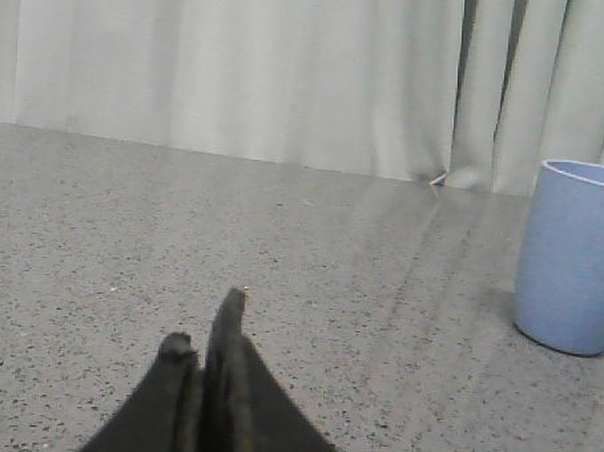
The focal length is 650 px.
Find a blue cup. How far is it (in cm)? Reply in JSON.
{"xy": [578, 267], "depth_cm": 37.3}
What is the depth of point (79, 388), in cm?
28.8
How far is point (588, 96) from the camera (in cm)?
76.7
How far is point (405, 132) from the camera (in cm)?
78.1
